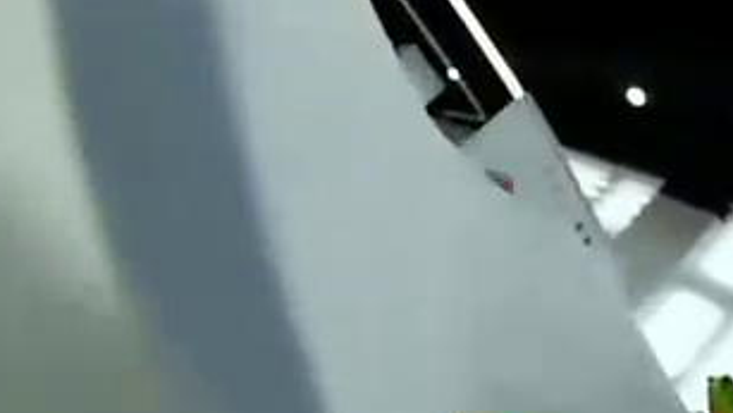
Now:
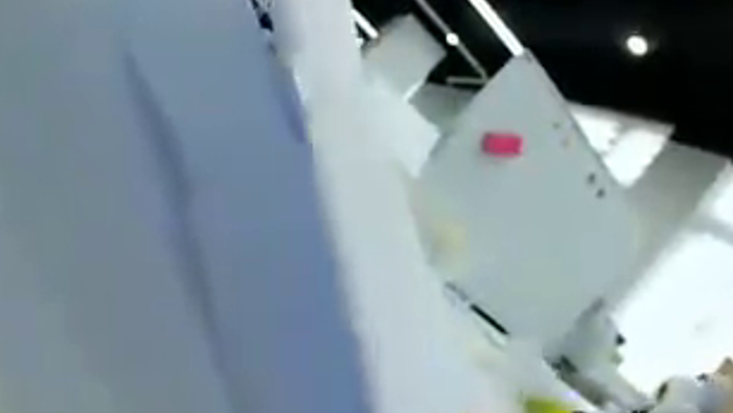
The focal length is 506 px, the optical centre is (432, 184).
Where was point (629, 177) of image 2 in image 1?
[615, 228]
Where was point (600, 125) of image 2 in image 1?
[592, 173]
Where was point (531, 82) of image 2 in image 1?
[528, 124]
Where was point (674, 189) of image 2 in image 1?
[660, 243]
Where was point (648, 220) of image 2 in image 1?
[632, 272]
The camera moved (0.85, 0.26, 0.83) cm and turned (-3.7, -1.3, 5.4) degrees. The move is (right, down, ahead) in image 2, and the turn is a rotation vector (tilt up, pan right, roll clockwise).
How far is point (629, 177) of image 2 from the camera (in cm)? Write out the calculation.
Same point in image 1: (615, 228)
Lens distortion: too large to triangulate
Estimated depth ≈ 363.4 cm
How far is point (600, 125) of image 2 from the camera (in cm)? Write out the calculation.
Same point in image 1: (592, 173)
Lens distortion: too large to triangulate
Estimated depth ≈ 426.5 cm
